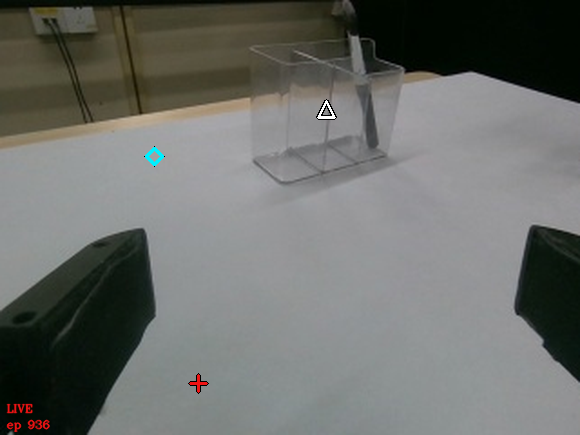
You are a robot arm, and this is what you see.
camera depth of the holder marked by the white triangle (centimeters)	31.7
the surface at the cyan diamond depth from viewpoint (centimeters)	37.1
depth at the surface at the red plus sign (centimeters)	18.2
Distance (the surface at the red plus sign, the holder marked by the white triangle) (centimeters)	22.5
